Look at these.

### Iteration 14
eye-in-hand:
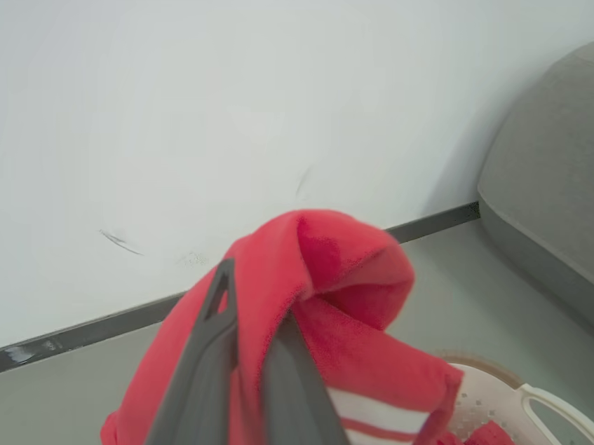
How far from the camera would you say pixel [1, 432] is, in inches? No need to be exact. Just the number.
15
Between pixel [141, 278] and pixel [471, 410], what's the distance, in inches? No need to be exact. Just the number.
16
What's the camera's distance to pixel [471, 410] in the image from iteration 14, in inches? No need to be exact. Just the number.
13

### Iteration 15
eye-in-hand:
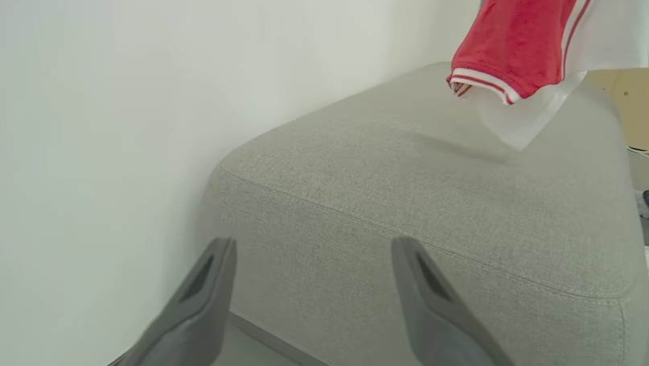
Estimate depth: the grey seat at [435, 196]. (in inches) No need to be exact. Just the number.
17

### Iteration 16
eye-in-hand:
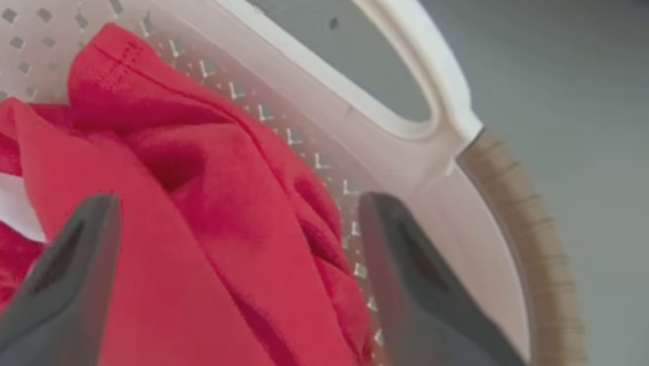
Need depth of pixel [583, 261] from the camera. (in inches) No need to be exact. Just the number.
14
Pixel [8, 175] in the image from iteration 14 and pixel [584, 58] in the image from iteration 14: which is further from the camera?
pixel [584, 58] in the image from iteration 14
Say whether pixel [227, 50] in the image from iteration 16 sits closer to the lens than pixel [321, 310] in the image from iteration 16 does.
No.
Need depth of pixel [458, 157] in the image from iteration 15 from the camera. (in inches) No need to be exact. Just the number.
20
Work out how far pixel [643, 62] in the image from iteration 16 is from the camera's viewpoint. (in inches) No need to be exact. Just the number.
16
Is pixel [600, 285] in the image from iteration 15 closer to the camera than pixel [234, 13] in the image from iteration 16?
No.
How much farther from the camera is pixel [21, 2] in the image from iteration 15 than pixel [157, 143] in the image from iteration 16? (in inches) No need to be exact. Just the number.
7
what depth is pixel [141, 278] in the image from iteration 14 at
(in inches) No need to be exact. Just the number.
18
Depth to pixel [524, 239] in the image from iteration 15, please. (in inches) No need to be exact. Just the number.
15
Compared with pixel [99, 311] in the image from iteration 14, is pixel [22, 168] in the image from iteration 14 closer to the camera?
Yes.
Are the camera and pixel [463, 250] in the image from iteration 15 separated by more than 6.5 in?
Yes.
